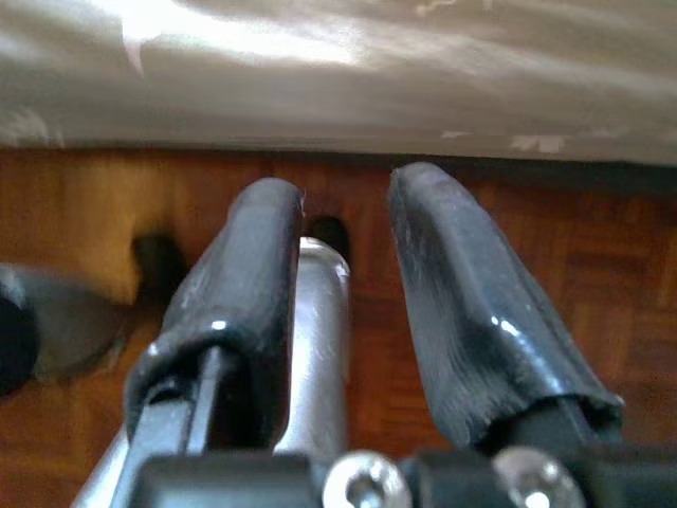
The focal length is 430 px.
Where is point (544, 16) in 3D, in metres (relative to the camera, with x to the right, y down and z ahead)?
(0.111, -0.122, 0.218)

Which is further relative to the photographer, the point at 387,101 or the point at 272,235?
the point at 387,101

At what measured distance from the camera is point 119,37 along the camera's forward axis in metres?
0.239

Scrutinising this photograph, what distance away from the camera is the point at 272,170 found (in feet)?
2.137

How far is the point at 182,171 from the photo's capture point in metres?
0.655

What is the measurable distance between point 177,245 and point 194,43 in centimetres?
48.4

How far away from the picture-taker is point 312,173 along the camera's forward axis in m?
0.651

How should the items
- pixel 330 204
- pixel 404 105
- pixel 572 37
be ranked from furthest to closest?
pixel 330 204 > pixel 404 105 > pixel 572 37

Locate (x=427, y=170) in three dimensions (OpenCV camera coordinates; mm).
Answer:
(19, -16, 86)

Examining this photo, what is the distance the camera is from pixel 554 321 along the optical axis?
62 mm

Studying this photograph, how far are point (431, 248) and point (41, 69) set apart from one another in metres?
0.302

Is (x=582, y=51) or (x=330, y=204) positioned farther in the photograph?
(x=330, y=204)

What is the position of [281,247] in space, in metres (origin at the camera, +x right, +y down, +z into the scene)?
(-0.008, 0.000, 0.067)

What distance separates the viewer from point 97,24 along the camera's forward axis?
23.7cm

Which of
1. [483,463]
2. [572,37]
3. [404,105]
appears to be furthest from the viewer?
[404,105]

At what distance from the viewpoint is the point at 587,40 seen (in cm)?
22.4

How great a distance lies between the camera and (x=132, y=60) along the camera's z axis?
0.815 feet

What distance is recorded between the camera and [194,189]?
0.660m

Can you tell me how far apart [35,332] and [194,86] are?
0.726 ft

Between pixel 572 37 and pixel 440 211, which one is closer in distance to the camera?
pixel 440 211

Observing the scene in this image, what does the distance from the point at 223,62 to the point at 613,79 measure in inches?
9.02

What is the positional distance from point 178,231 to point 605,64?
1.975ft

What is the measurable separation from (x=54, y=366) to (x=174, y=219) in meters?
0.363
